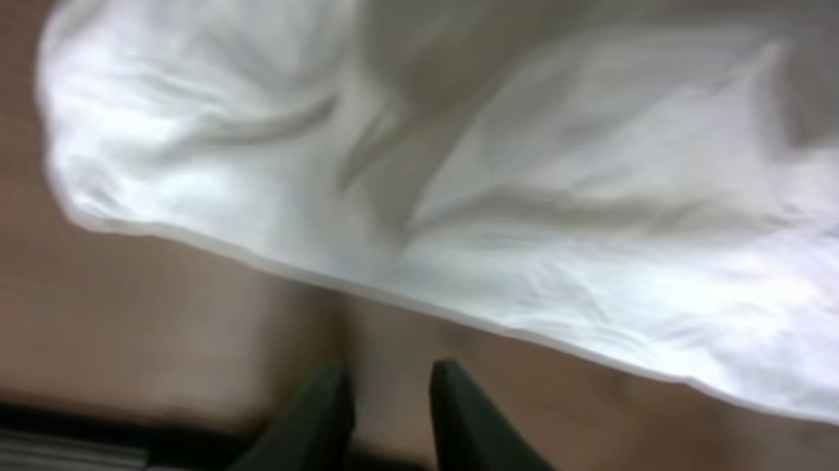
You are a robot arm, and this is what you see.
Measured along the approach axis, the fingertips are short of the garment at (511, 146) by 9.6 centimetres.
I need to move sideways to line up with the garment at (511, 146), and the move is 4.6 centimetres right.
